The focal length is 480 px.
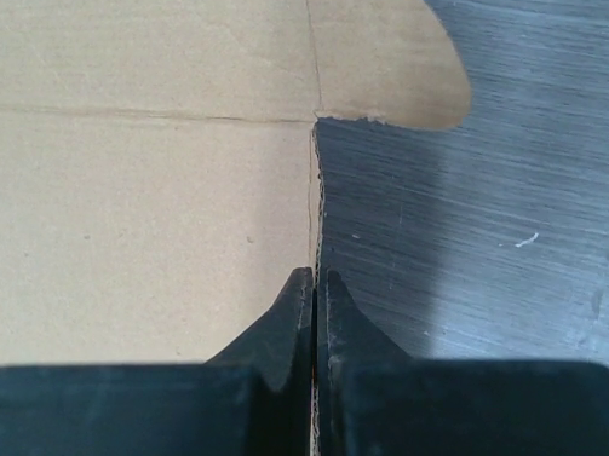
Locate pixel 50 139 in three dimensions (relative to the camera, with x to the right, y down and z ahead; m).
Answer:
(-0.122, -0.042, 0.230)

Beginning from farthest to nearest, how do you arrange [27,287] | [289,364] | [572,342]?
[27,287]
[572,342]
[289,364]

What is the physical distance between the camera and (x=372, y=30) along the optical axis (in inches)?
5.45

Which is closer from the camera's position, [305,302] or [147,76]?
[305,302]

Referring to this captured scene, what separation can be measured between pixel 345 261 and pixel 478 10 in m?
0.148

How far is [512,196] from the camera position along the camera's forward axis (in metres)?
0.233

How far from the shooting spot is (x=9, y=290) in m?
0.276

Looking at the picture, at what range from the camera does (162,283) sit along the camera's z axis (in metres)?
0.215

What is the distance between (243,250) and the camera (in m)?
0.188

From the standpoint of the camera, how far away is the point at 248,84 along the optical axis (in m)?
0.166

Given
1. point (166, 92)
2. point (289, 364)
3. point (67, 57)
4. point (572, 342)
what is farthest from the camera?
point (572, 342)

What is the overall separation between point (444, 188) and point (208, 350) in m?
0.141

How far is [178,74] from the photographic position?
0.587ft

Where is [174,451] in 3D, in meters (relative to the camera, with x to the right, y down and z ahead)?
(-0.008, 0.015, 0.031)

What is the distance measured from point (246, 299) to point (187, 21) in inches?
4.21

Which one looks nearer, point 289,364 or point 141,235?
point 289,364

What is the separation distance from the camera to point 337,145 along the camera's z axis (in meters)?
0.264

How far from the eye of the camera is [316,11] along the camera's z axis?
0.142 metres

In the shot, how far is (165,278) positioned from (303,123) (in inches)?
3.86

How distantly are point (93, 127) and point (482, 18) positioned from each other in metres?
0.192

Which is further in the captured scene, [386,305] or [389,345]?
[386,305]

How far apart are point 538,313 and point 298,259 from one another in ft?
0.446

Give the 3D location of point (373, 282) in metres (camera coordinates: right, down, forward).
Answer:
(0.039, 0.030, 0.265)
